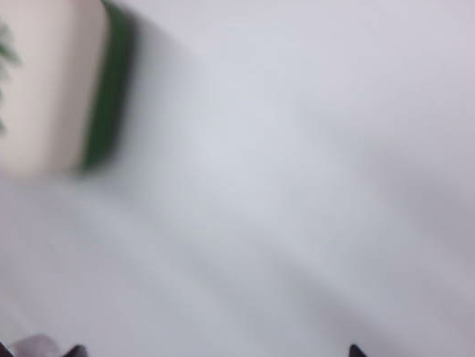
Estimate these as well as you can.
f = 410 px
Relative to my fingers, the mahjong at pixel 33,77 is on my left.
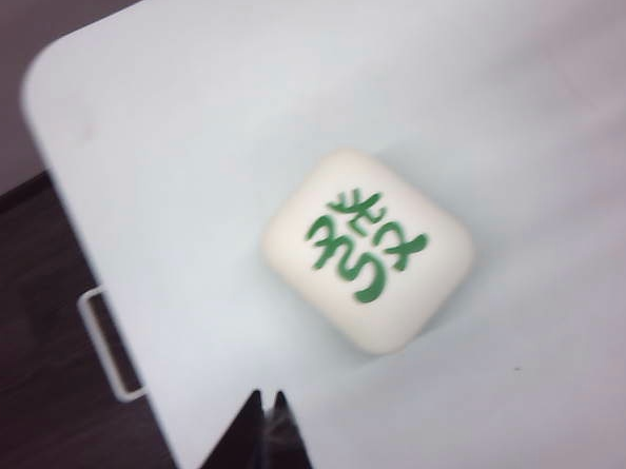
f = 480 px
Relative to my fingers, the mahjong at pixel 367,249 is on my right.
